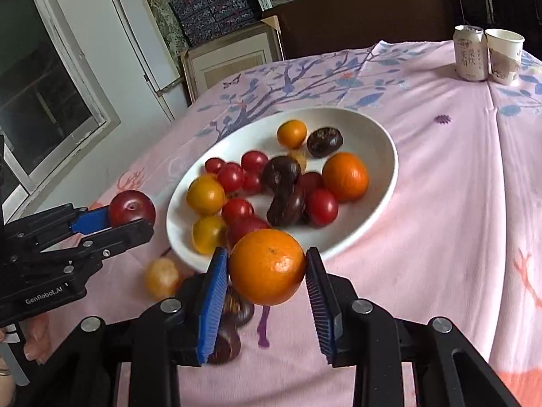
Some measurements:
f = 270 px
Q: Moving sideways at a steady speed, the white plate located at <365, 137> would exit the picture quickest by heading which way, left or right?
A: Right.
Q: If a pan meant to centre the white plate located at <365, 137> went the wrong way, which edge of the view would the white plate located at <365, 137> drift toward, left or right?
A: Right.
